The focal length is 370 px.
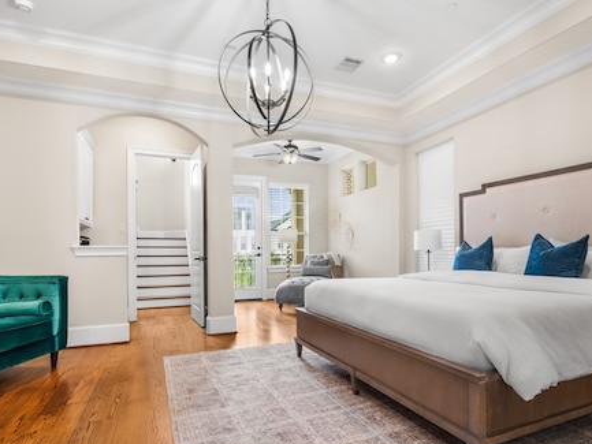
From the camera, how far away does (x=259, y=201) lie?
24.8ft

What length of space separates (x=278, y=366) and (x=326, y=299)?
737 mm

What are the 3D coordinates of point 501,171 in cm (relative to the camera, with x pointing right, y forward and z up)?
(220, 396, 53)

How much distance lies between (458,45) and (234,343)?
12.3ft

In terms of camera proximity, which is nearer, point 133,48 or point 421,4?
point 421,4

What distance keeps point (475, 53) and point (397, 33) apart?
2.84ft

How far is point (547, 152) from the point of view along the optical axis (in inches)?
138

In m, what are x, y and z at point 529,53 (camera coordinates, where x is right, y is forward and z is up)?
(2.02, 3.25, 1.44)

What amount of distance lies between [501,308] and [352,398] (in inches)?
46.0

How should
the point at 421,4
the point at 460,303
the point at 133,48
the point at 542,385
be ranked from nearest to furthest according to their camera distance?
the point at 542,385, the point at 460,303, the point at 421,4, the point at 133,48

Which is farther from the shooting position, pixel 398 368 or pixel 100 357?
pixel 100 357

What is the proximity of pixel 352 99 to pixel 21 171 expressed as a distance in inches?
145

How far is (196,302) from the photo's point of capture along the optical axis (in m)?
5.09

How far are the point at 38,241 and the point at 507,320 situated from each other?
4157 millimetres

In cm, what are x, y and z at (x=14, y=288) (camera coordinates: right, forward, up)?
(-240, 321, -58)

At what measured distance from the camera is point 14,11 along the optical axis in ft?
10.6

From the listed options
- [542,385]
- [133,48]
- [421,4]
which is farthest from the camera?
[133,48]

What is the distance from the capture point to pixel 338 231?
25.3 feet

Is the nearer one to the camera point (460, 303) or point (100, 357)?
point (460, 303)

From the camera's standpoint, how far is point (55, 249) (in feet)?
12.6

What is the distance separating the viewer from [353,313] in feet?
8.16

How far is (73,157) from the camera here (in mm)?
4001

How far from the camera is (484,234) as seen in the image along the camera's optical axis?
3.98m
